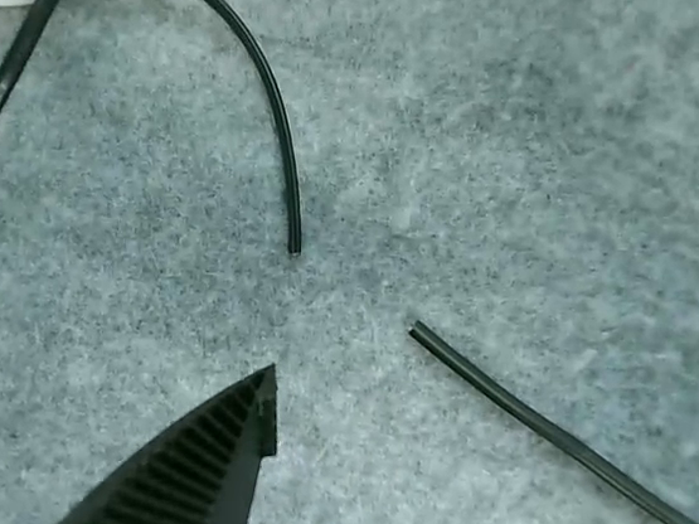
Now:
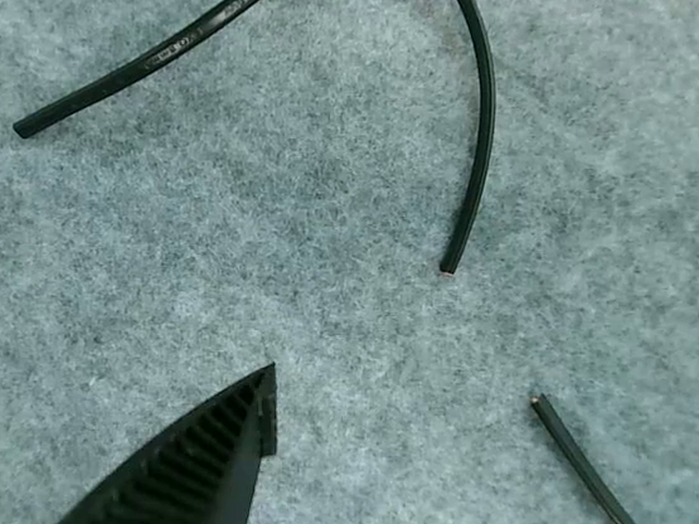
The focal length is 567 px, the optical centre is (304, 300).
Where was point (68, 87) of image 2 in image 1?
out of view
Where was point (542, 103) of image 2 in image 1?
[325, 60]
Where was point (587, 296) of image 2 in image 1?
[434, 221]
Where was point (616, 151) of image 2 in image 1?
[410, 75]
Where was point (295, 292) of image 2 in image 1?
[167, 325]
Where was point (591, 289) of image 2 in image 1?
[435, 213]
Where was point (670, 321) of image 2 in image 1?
[524, 213]
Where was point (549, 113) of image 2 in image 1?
[335, 66]
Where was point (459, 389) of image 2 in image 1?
[346, 356]
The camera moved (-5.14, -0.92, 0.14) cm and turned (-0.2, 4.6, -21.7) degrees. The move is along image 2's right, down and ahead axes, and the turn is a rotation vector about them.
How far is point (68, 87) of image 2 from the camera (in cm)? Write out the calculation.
In image 1: out of view, so can't triangulate
Estimated depth ≈ 17.1 cm
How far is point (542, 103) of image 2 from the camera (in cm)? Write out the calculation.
In image 1: (325, 60)
Lens distortion: small
Without the rotation = (325, 60) rotated by (0.2, -4.6, 21.7) degrees = (368, 75)
Shift in x = 368 - 542 = -174 px
Pixels from centre = 368 - 304 = 64 px
Depth = (focal length * move right - pixels from centre * move ahead) / shift = (567 * (-5.14) - 64 * 0.14) / (-174) = (-2914.38 - 8.96) / (-174) = -2923.34 / (-174) = 16.8 cm
